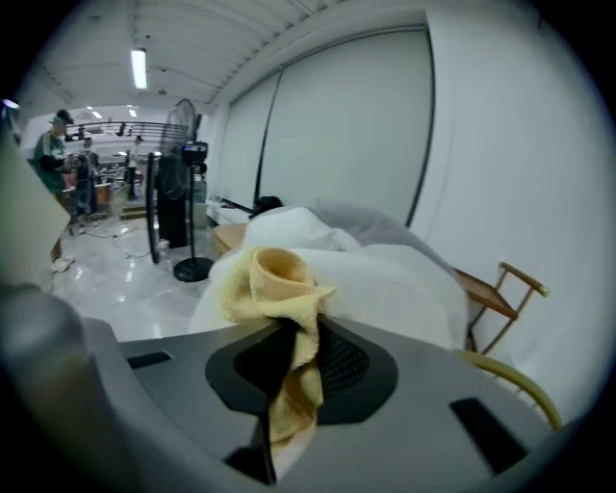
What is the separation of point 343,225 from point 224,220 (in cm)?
233.2

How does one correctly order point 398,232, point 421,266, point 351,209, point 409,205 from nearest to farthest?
point 421,266
point 398,232
point 351,209
point 409,205

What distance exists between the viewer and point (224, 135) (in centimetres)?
238.3

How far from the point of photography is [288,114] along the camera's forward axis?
4.288 feet

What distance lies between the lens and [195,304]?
2.913 ft

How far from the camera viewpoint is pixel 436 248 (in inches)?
23.60

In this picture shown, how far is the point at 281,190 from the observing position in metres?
1.53

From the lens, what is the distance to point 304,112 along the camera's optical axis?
3.844 ft

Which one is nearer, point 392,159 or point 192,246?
point 392,159

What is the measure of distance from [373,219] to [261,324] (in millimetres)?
289

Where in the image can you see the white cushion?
(385, 279)

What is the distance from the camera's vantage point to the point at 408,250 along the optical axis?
0.694 feet

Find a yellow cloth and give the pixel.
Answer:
[274, 279]

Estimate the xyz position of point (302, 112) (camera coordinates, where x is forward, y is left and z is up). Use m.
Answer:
(1.186, 0.067, 1.345)

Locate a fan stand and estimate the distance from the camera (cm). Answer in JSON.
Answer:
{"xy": [191, 221], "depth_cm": 106.5}

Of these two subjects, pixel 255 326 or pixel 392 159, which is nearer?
pixel 255 326

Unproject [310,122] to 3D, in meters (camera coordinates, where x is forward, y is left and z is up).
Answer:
(1.154, -0.011, 1.156)

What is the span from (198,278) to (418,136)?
2001 mm

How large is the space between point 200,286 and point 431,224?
1.68 meters

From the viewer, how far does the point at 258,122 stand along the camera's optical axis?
5.425 feet
